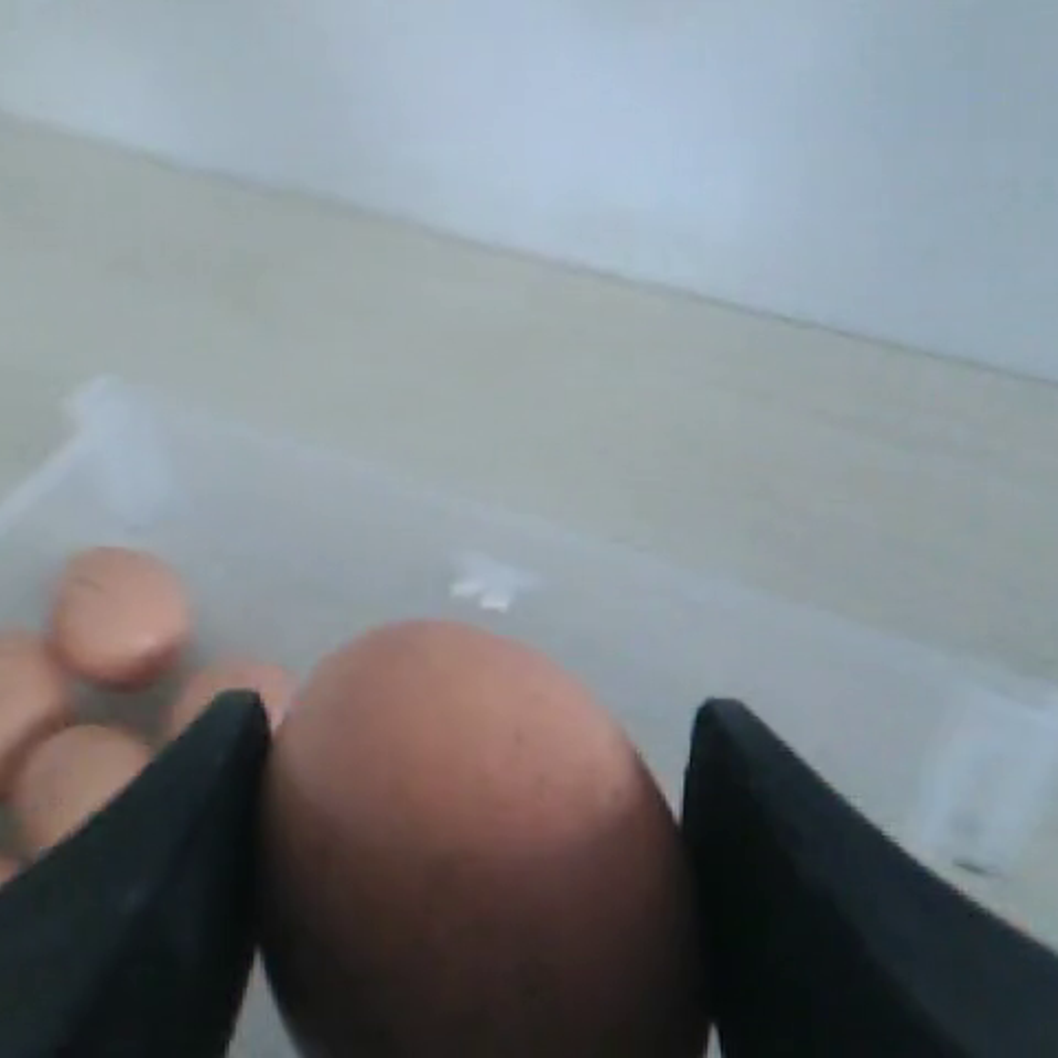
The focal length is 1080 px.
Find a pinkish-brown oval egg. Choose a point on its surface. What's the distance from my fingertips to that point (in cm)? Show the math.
Where the fingertips would meet: pixel (485, 773), depth ≈ 12.0 cm
Pinkish-brown oval egg: pixel (120, 607), depth ≈ 36.8 cm
Forward = object depth - fingertip depth = 36.8 - 12.0 = 24.8 cm
Right of the fingertips ≈ -12.4 cm
Down from the fingertips ≈ 0.9 cm
Distance = √(forward² + right² + down²) = √(24.8² + (-12.4)² + 0.9²) = 27.7 cm
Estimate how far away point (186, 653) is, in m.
0.390
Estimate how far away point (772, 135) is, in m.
0.447
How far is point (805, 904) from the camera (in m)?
0.082
